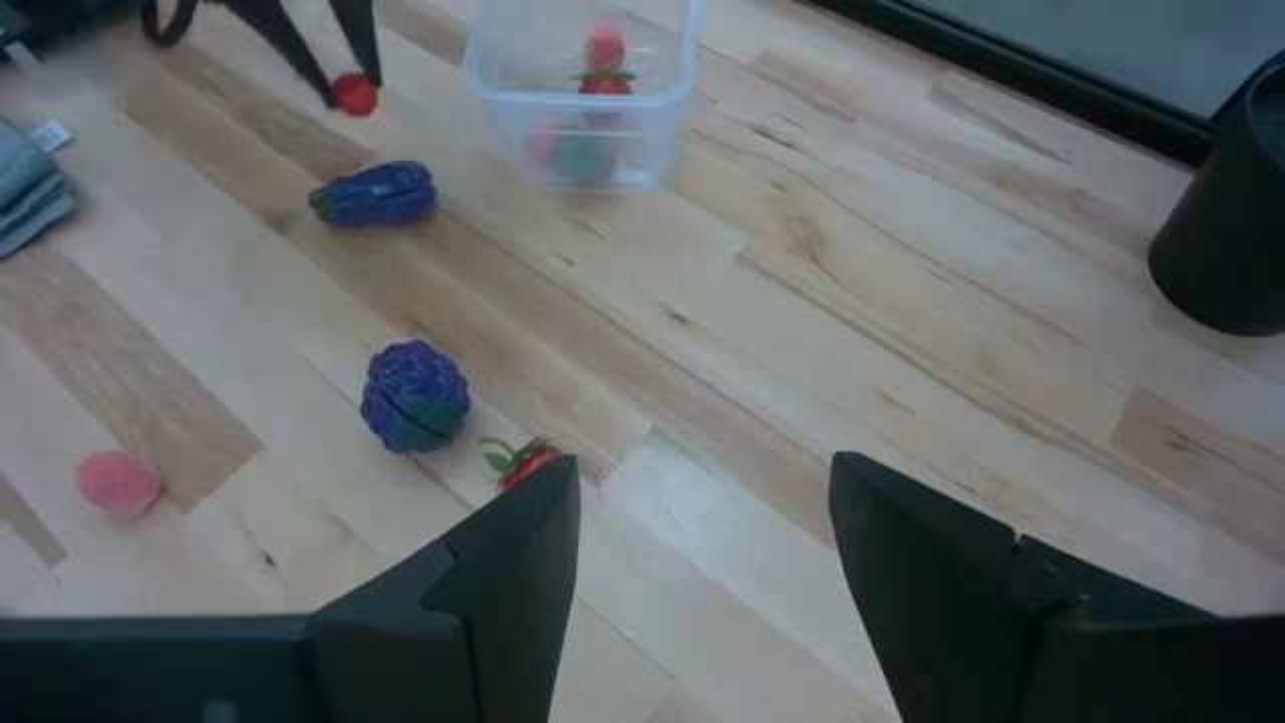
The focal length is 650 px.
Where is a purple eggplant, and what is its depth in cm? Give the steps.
Pixel: (382, 197)
Edge pixels: (318, 212), (431, 184)
Apparent size = √((431 - 318)² + (212 - 184)²) = 116 px
Real size ≈ 7.0 cm
Distance from the camera = focal length · real size / apparent size = 650 · 7.0 / 116 = 39.2 cm
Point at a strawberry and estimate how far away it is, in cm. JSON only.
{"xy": [605, 47], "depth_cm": 46.0}
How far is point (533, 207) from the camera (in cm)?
41.0
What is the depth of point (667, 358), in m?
0.358
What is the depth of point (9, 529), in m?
0.308
